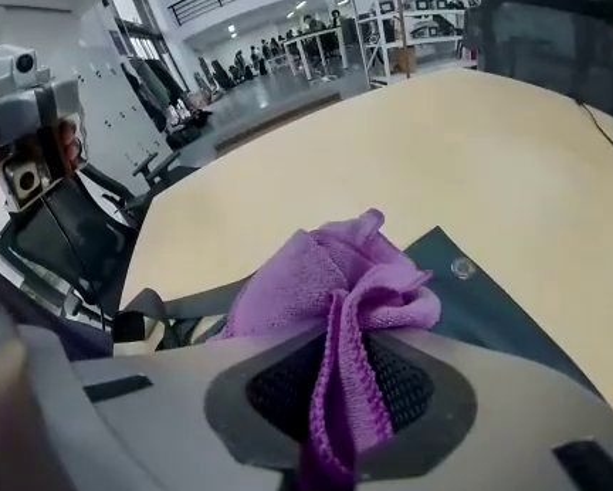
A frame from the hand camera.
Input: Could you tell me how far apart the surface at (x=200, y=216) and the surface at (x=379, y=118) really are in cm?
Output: 37.2 cm
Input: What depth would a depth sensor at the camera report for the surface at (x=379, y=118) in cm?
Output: 35.3 cm
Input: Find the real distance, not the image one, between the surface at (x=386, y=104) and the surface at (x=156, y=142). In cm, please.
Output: 238.2 cm
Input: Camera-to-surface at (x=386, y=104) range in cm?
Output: 38.8 cm
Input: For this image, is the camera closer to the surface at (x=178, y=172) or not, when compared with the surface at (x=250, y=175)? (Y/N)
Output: N
